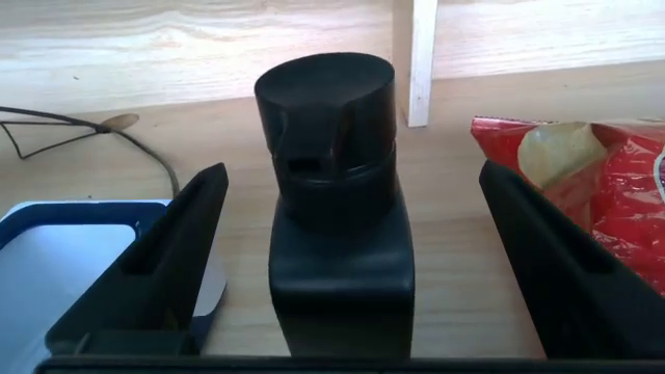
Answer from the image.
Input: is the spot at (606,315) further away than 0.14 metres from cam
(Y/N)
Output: N
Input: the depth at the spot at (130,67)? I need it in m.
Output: 0.387 metres
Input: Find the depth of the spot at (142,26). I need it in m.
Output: 0.358 metres
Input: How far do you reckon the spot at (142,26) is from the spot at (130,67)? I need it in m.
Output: 0.054 metres
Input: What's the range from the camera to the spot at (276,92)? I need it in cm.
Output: 7.3 centimetres
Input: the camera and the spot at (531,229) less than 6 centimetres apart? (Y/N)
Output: N
